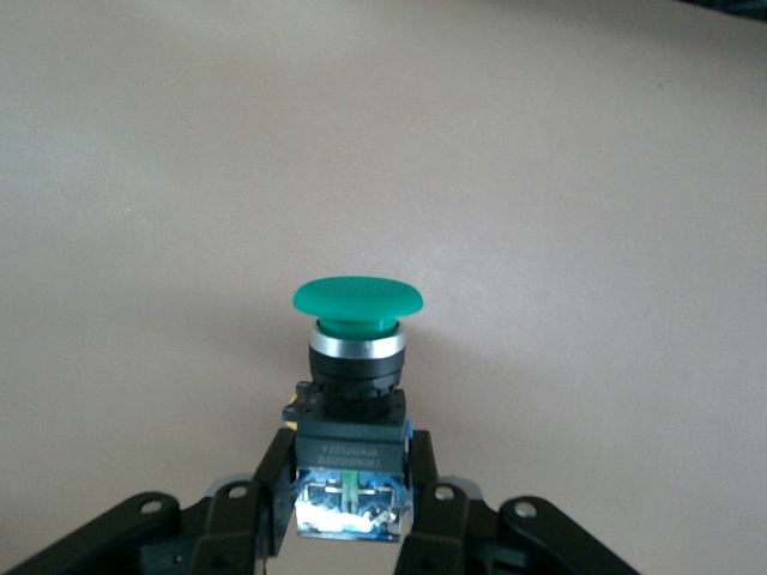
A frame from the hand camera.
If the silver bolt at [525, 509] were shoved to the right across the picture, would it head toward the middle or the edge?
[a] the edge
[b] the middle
[a]
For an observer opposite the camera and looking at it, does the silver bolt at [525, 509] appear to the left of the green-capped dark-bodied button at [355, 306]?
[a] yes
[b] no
[a]
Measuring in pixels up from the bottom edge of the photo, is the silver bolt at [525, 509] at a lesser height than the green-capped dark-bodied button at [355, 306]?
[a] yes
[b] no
[a]
